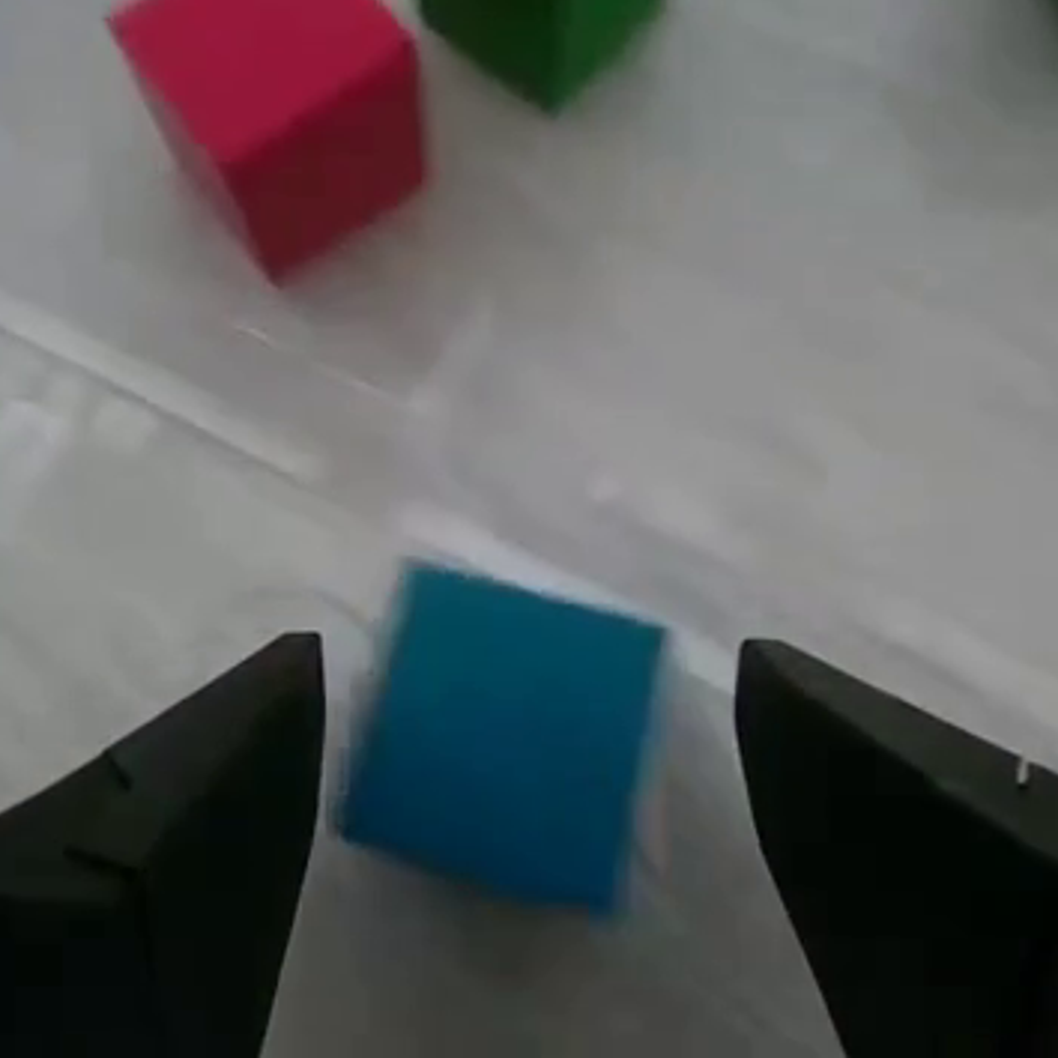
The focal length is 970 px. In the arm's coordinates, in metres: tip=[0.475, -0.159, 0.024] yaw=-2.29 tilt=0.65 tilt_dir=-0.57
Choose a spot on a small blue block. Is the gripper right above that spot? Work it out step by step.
Small blue block: at (503, 733)
Going straight down, the gripper lands at: (539, 688)
Offset right in the picture ≈ -0.004 m
Offset up in the picture ≈ -0.006 m
Picture right, in the arm's axes = (cos(yaw), sin(yaw)) = (cos(-2.29), sin(-2.29)) = (-0.659, -0.752)
Picture up, in the arm's axes = (-sin(yaw), cos(yaw)) = (0.752, -0.659)
Move = offset right * picture right + offset up * picture up = -0.004 * (-0.659, -0.752) + (-0.006) * (0.752, -0.659) = (-0.002, 0.007) m
Target = tip + move = (0.475, -0.159) + (-0.002, 0.007) = (0.473, -0.152) m
Length of the move = sqrt((-0.002)^2 + 0.007^2) = 0.007 m
Lined up (within 0.02 m)? 0.007 < 0.02, so yes
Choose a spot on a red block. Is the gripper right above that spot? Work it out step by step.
Red block: at (273, 112)
Going straight down, the gripper lands at: (539, 688)
Offset right in the picture ≈ -0.033 m
Offset up in the picture ≈ 0.074 m
Picture right, in the arm's axes = (cos(yaw), sin(yaw)) = (cos(-2.29), sin(-2.29)) = (-0.659, -0.752)
Picture up, in the arm's axes = (-sin(yaw), cos(yaw)) = (0.752, -0.659)
Move = offset right * picture right + offset up * picture up = -0.033 * (-0.659, -0.752) + 0.074 * (0.752, -0.659) = (0.077, -0.024) m
Target = tip + move = (0.475, -0.159) + (0.077, -0.024) = (0.552, -0.183) m
Length of the move = sqrt(0.077^2 + (-0.024)^2) = 0.081 m
Lined up (within 0.02 m)? 0.081 >= 0.02, so no
